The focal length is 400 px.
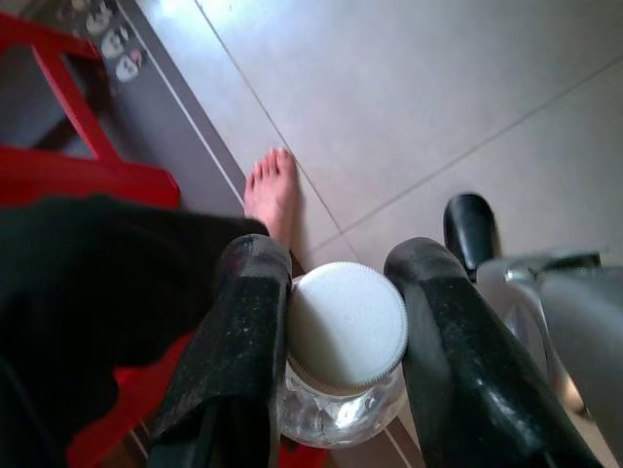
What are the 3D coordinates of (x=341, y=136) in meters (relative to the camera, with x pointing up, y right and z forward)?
(0.156, 0.043, 0.641)

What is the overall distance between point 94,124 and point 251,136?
9.55 inches

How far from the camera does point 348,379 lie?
0.076 m

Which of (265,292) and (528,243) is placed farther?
(528,243)

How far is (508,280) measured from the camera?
29.8 cm

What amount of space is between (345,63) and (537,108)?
11.45 inches

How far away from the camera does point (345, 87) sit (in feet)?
2.056

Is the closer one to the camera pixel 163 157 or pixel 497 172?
pixel 497 172

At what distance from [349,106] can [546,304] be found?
456mm

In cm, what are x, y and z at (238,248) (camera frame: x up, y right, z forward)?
(-0.3, -1.8, 9.3)

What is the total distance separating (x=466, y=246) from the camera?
0.581 meters

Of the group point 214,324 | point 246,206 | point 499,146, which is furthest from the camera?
point 246,206

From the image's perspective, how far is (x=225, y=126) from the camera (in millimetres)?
684

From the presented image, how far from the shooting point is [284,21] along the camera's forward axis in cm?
63.6

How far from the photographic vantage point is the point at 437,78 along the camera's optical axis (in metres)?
0.592

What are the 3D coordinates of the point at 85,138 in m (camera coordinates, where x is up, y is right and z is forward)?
(0.142, -0.341, 0.588)

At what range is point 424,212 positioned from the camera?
622 mm

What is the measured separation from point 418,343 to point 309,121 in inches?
24.05

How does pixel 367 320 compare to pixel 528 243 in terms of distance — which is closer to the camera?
pixel 367 320

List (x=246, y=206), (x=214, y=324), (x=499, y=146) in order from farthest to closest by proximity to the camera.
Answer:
(x=246, y=206)
(x=499, y=146)
(x=214, y=324)

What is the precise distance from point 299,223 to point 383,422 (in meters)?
0.564

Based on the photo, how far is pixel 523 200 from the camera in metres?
0.583

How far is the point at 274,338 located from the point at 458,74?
2.031ft
